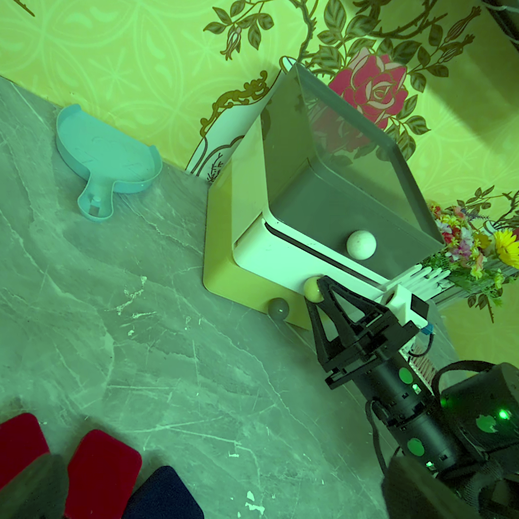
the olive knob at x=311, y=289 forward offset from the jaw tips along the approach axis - 292mm.
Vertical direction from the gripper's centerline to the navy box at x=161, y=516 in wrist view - Down.
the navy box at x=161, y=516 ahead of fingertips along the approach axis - 103mm.
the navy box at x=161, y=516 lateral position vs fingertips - Left: 47mm.
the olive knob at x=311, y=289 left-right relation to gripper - Right.
